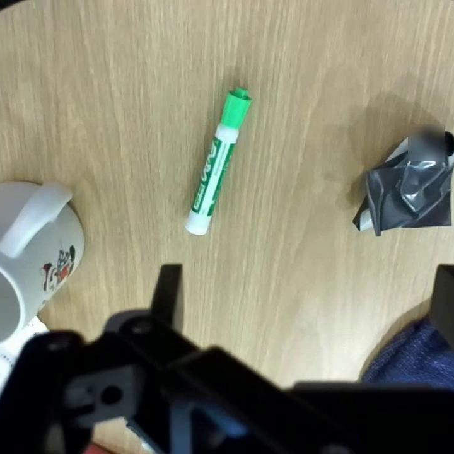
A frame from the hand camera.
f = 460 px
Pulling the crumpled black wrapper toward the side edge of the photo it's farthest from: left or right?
left
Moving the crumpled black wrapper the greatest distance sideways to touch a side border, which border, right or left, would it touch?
left
